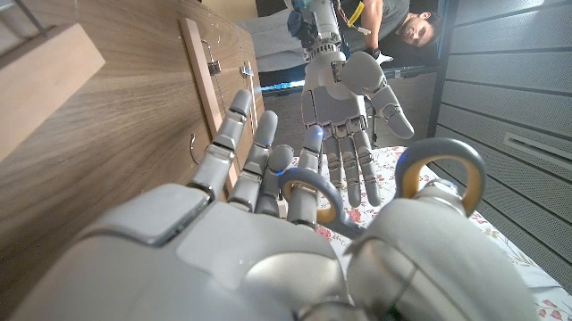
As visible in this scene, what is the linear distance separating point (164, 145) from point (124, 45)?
0.325 feet

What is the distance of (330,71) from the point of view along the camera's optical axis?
27.6cm

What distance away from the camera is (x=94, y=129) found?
16.1cm

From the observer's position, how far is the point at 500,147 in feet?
4.739

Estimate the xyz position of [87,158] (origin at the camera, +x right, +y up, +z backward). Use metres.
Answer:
(-0.156, 0.006, -0.153)

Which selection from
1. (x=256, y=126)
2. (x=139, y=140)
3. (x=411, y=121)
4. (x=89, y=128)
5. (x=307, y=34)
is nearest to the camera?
(x=89, y=128)

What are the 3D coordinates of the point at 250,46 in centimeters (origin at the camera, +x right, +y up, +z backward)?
(-15.1, 42.7, -76.1)

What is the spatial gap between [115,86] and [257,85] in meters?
0.670

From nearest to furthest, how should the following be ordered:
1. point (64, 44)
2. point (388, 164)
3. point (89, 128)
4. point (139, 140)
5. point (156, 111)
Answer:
point (64, 44)
point (89, 128)
point (139, 140)
point (156, 111)
point (388, 164)

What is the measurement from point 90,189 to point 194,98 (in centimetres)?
20.1

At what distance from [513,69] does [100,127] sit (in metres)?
2.099

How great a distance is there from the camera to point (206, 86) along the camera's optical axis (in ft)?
1.100

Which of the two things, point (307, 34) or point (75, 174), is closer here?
point (75, 174)

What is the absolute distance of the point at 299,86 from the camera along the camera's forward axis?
6.678 ft

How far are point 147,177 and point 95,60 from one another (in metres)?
0.103

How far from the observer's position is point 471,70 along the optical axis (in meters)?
1.651

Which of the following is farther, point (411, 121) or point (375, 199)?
point (411, 121)

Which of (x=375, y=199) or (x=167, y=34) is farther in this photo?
(x=167, y=34)

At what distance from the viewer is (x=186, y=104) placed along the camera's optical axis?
295 mm

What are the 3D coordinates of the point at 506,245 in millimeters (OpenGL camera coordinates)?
(740, -250, -679)

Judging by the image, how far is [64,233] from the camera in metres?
0.135

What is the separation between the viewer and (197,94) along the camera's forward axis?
0.331m

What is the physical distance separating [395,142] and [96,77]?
2.445 m
